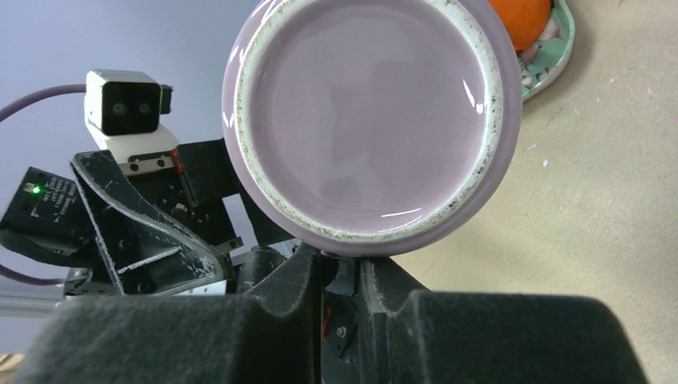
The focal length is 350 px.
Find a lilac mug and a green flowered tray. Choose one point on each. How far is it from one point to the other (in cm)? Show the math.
Lilac mug: pixel (372, 102), depth ≈ 10.0 cm
Green flowered tray: pixel (544, 58), depth ≈ 31.1 cm
Difference across the image ≈ 19.9 cm
Depth difference = 31.1 - 10.0 = 21.1 cm
Total distance = √(difference across the image² + depth difference²) = √(19.9² + 21.1²) = 29.0 cm
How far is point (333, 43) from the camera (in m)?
0.10
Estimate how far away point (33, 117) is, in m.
0.54
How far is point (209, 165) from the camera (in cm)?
28.3
